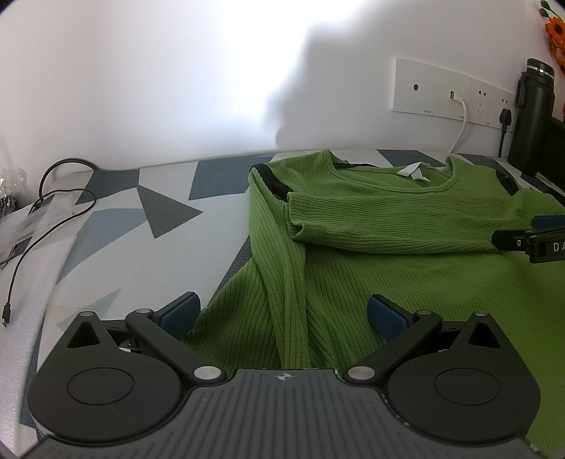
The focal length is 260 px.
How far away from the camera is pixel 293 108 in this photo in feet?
1.13

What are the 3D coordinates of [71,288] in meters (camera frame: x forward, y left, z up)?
(0.165, 0.180, -0.047)

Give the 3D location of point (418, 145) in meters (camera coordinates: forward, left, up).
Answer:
(0.397, -0.237, 0.155)

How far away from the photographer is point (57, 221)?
9.90 inches

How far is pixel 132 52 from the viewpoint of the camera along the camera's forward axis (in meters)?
0.25

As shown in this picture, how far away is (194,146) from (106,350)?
0.35 metres

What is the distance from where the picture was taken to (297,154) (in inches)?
14.25

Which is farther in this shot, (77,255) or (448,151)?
(448,151)

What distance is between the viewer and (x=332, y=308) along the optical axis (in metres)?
0.15

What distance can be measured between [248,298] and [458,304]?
0.445 feet

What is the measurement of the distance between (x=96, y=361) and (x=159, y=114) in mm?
357

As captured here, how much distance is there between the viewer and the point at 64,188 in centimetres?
30.9

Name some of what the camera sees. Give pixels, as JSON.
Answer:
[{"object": "black USB cable", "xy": [54, 227]}]

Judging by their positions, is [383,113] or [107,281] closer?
[107,281]

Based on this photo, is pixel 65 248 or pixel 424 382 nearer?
pixel 424 382

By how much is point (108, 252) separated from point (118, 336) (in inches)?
6.18

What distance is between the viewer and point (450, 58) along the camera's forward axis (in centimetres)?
30.4

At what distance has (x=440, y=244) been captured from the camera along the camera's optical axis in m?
0.18
